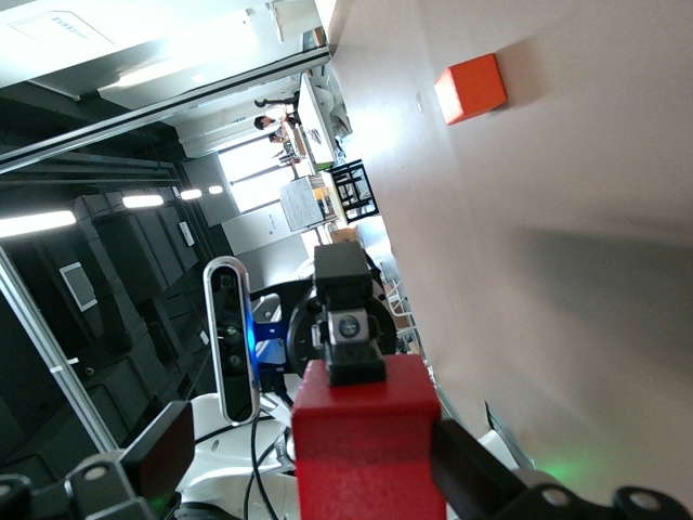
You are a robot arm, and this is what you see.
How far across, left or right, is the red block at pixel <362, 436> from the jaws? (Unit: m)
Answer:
0.015 metres right
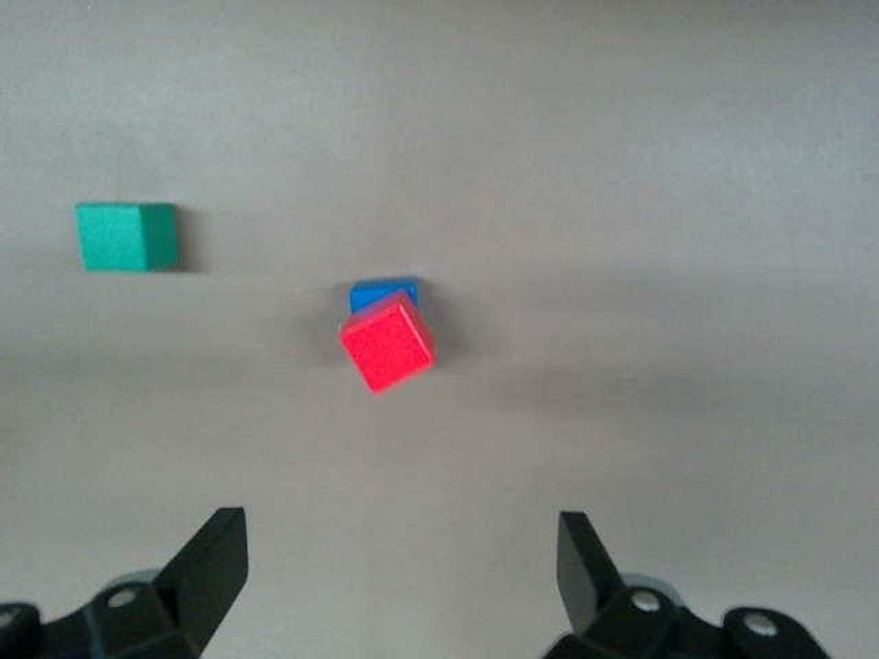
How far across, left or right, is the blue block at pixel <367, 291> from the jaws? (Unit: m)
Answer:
0.044 metres left
